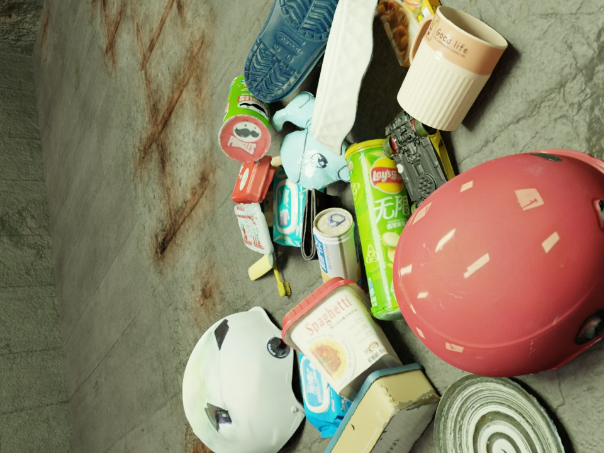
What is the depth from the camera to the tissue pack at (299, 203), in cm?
89.4
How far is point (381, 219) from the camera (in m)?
0.678
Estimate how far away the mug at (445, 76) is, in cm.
63.3
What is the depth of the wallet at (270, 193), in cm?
97.4
